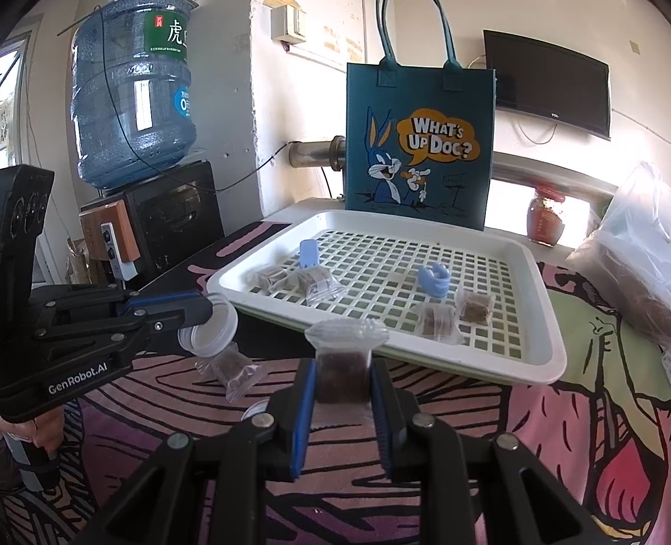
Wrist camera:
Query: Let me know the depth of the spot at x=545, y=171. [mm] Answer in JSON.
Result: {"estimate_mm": 402}
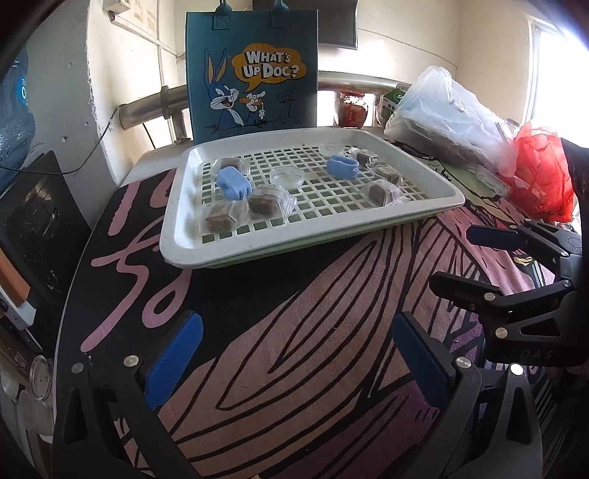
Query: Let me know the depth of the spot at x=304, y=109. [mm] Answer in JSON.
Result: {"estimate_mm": 405}
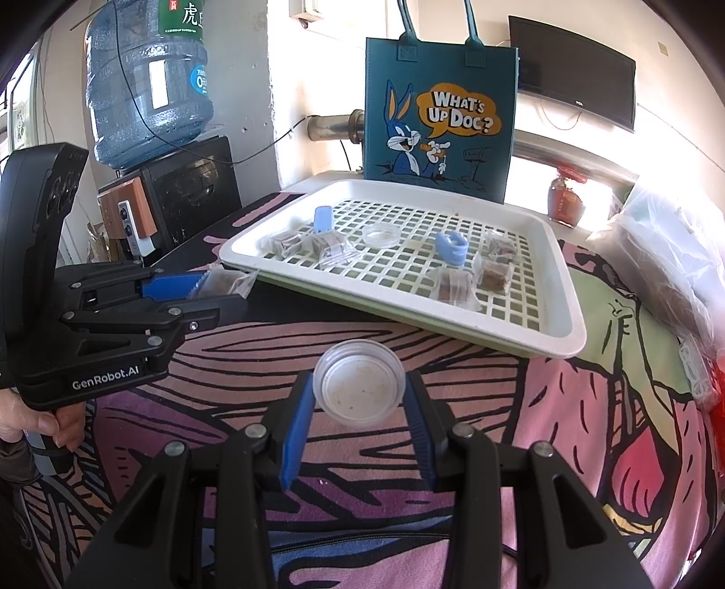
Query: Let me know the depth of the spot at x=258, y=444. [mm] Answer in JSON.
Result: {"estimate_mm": 69}
